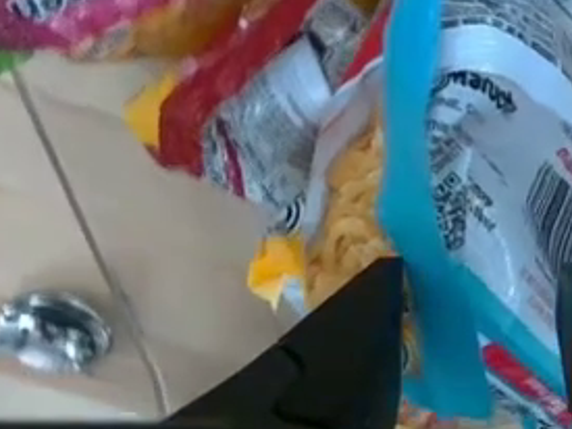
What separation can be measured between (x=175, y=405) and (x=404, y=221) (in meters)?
0.251

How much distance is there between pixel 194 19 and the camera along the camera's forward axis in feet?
0.568

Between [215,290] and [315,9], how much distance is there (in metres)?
0.185

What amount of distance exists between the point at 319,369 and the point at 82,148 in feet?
0.824

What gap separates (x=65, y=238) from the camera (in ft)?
1.038

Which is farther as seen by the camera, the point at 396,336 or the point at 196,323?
the point at 196,323

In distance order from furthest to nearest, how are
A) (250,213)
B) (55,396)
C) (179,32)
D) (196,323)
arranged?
1. (55,396)
2. (196,323)
3. (250,213)
4. (179,32)

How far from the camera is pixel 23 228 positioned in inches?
12.51

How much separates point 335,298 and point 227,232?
218 mm

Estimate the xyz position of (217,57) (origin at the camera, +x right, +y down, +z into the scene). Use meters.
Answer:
(-0.016, -0.038, 0.167)

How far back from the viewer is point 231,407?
0.210ft

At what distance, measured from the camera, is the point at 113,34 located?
6.85 inches

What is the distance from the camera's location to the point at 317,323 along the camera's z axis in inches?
3.19

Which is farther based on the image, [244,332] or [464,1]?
[244,332]

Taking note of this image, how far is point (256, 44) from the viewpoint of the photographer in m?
0.160

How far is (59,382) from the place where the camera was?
1.120ft

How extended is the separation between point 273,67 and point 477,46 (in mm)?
54

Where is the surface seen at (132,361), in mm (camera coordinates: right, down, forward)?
(-68, 66, 332)

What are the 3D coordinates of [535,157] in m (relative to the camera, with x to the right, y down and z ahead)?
(0.049, -0.011, 0.126)

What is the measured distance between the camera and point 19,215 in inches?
12.45

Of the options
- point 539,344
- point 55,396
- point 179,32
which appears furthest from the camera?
point 55,396

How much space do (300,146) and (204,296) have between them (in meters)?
0.165

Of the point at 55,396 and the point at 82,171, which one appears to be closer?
the point at 82,171
